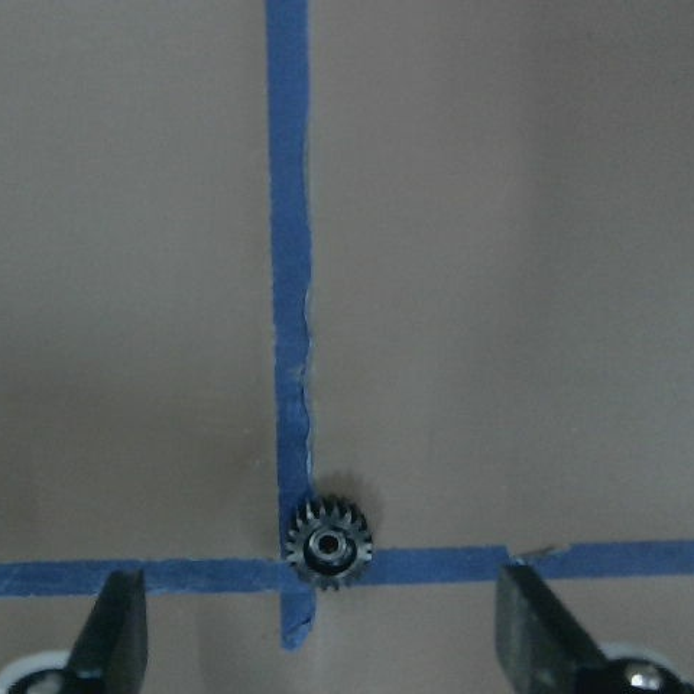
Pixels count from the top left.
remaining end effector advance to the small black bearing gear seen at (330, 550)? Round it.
1 centimetre.
